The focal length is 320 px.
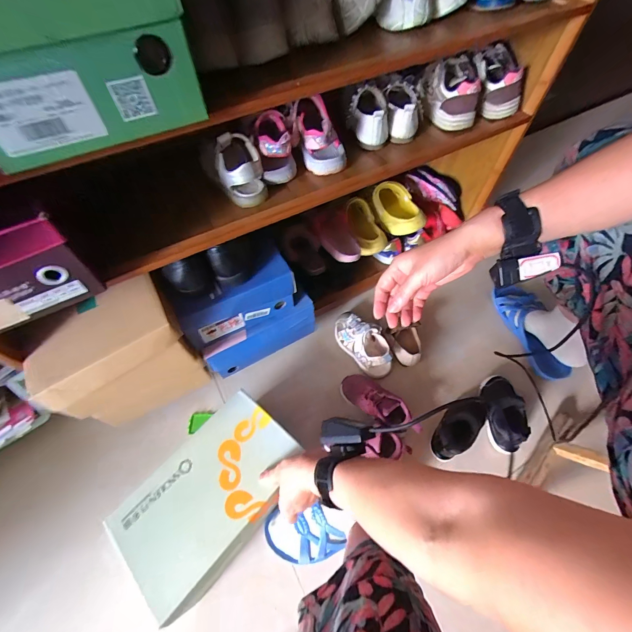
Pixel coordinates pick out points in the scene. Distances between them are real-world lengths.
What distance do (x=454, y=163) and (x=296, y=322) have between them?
0.61 metres

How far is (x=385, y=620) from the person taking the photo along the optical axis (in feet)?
0.92

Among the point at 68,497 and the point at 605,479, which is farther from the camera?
the point at 68,497

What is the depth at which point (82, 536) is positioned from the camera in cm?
63.7

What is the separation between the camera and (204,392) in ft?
2.30

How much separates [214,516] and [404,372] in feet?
1.56

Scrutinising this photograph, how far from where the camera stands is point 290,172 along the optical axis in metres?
0.53

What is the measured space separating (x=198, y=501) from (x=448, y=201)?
0.90m

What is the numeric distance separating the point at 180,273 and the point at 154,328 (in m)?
0.09

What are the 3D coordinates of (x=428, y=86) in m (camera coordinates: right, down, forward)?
(0.223, -0.455, 0.630)

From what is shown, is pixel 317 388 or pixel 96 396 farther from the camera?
pixel 317 388

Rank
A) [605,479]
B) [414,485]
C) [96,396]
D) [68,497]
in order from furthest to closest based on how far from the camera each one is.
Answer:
1. [68,497]
2. [605,479]
3. [96,396]
4. [414,485]

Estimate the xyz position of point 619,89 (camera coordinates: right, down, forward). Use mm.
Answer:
(1406, -1050, 1469)

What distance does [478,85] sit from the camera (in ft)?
1.87

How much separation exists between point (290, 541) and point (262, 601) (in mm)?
102

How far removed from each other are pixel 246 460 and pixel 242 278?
311mm

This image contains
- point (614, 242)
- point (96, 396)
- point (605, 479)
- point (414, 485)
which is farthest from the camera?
point (605, 479)

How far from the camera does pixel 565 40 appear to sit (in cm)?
54.2

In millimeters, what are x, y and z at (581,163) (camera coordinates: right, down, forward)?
(280, -161, 335)

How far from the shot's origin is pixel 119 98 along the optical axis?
276 mm

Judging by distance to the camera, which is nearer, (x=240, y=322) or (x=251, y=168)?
(x=251, y=168)

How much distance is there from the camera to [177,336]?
487 millimetres

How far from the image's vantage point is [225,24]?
14.66 inches
